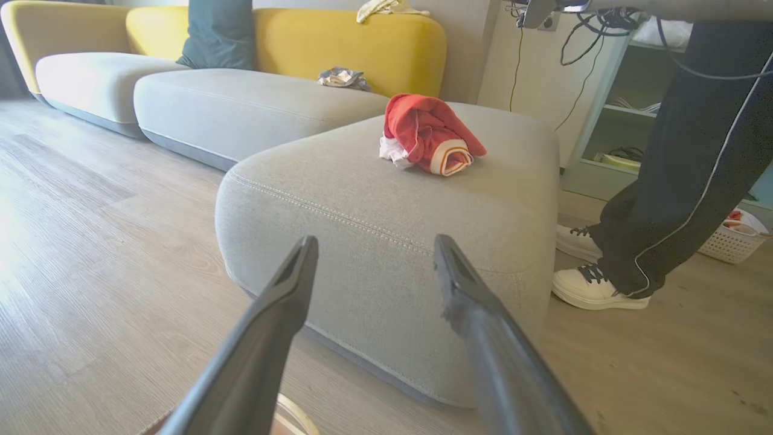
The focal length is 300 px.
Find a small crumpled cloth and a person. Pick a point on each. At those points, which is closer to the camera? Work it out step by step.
Small crumpled cloth: pixel (343, 77), depth ~ 116.0 cm
Person: pixel (683, 156), depth ~ 56.4 cm
Depths: 56.4 < 116.0
Closer to the camera: person
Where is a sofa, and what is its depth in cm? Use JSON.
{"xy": [350, 48], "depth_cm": 128.5}
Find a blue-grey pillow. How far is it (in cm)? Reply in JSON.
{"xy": [220, 33], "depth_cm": 140.7}
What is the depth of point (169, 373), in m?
0.517
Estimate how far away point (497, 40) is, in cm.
144.9
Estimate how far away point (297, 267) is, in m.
0.089
